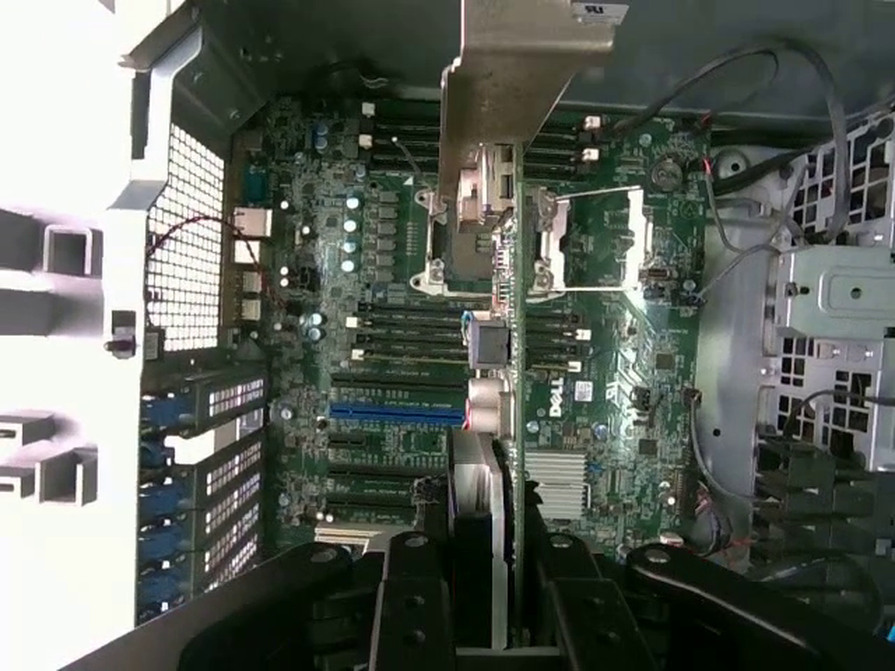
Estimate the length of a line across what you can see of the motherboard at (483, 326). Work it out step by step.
Physical span ≈ 29.9 cm
Edge pixels: (245, 324), (696, 329)
Span in the image = √((696 − 245)² + (329 − 324)²) = 451 px
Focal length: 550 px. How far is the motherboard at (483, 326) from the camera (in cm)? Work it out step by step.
Distance = focal length × physical span ÷ span in the image = 550 × 29.9 ÷ 451 = 36.5 cm
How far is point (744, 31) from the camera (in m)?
0.259
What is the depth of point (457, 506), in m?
0.122
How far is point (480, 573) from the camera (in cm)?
11.3
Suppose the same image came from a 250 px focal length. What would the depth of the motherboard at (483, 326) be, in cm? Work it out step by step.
Distance = focal length × physical span ÷ span in the image = 250 × 29.9 ÷ 451 = 16.6 cm
